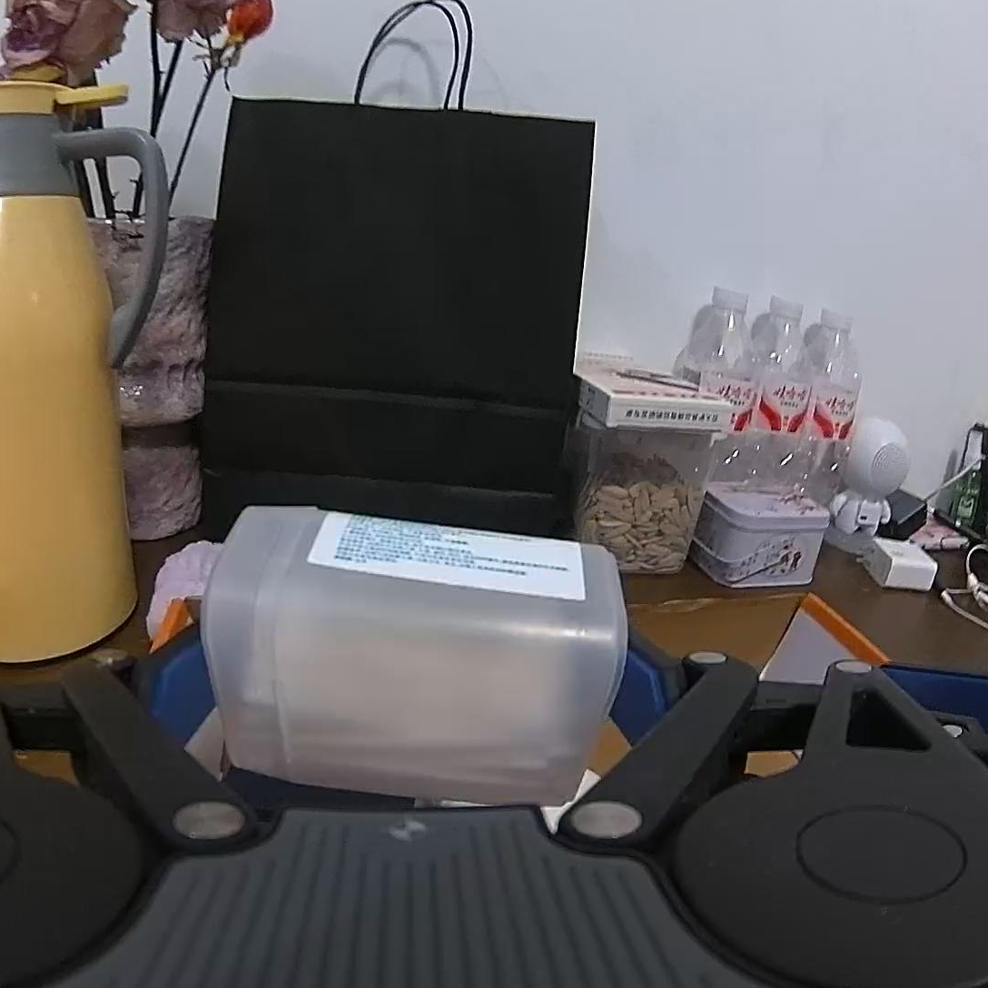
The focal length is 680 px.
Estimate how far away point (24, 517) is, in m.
0.302
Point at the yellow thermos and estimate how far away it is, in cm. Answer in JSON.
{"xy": [9, 399], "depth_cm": 28.5}
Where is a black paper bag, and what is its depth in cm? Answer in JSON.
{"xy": [400, 308], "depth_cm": 43.8}
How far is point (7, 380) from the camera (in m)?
0.281
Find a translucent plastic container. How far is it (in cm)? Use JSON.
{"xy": [417, 653], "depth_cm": 11.4}
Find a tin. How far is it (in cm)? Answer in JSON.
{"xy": [757, 548], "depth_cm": 47.0}
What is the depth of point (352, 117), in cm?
40.5
